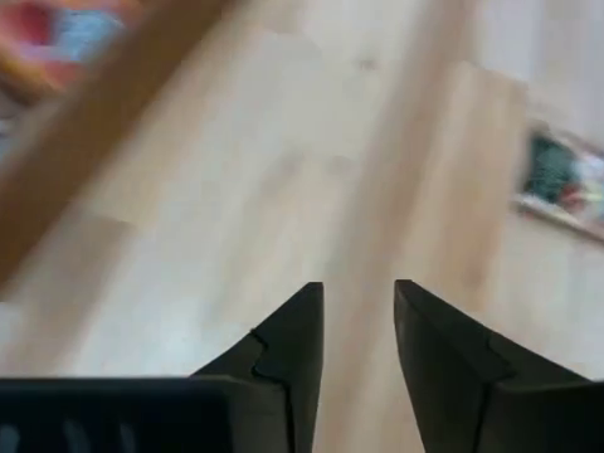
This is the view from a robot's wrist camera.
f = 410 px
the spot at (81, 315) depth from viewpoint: 18.9 cm
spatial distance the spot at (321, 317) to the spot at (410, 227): 13.6 cm
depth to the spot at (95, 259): 19.9 cm
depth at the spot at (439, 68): 25.9 cm
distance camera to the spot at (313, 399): 8.5 cm
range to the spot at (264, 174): 22.2 cm
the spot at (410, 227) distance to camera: 21.6 cm
